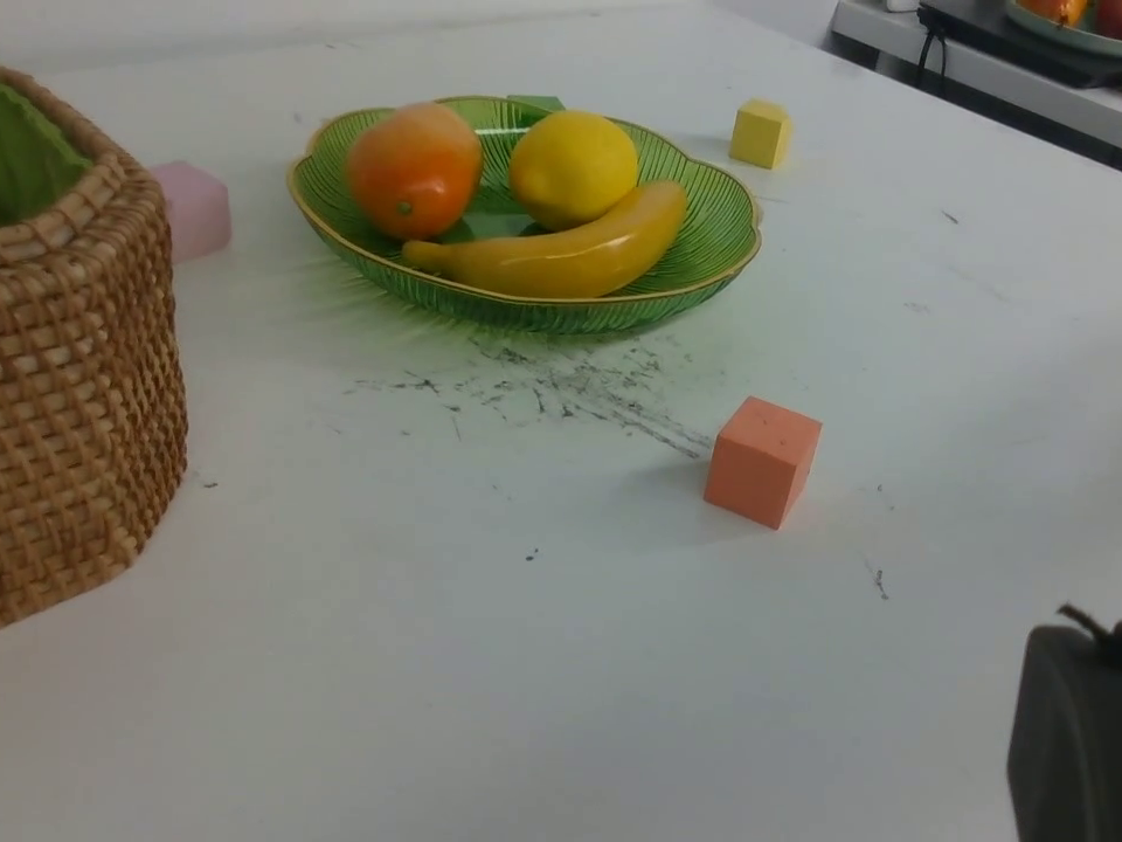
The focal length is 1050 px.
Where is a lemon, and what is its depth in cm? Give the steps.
Pixel: (575, 165)
Edges: (525, 208), (618, 126)
Size in pixels = √((618 - 525)² + (208 - 126)²) = 124 px
Actual size ≈ 7.0 cm
Distance = focal length · actual size / size in pixels = 1050 · 7.0 / 124 = 59.3 cm
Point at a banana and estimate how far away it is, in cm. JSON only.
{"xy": [580, 261], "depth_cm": 53.8}
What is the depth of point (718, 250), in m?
0.593
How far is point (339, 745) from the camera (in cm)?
32.0
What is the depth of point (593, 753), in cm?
33.8
